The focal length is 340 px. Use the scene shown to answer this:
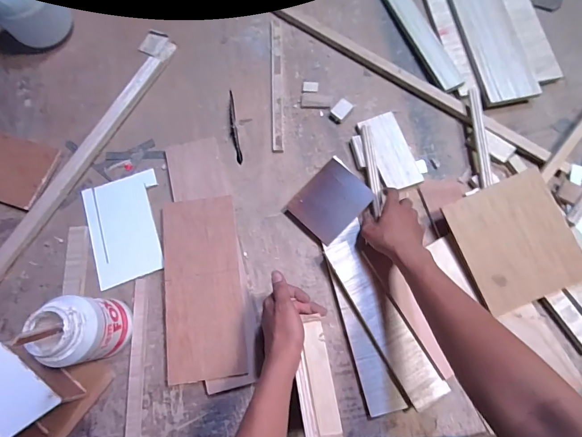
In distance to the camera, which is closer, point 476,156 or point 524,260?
point 524,260

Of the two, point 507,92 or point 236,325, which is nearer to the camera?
point 236,325

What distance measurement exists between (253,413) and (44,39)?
2.826 ft

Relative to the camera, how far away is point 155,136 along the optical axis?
2.336ft

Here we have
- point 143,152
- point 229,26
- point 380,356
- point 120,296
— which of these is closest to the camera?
point 380,356

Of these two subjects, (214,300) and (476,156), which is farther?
(476,156)

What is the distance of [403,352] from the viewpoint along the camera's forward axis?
55.8 centimetres

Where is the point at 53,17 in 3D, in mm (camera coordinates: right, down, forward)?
(-506, -427, 734)

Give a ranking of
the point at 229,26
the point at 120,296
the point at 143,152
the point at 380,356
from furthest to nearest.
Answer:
the point at 229,26 → the point at 143,152 → the point at 120,296 → the point at 380,356

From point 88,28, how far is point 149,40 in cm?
13.3

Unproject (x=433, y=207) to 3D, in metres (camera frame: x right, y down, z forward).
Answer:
(0.267, -0.020, 0.646)

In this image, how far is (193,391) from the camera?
0.584 m

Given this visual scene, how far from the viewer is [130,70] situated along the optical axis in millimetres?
774

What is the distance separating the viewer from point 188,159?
2.223 ft

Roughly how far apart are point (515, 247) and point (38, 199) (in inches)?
34.67

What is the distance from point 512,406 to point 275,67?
2.301ft

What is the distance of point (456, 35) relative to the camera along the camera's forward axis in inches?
29.18

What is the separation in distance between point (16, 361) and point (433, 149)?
796 millimetres

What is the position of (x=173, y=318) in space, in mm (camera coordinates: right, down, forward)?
(-202, 171, 592)

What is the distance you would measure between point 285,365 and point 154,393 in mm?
297

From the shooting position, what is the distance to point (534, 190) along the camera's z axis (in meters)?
0.600

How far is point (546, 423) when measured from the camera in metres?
0.287

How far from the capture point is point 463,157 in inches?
26.88
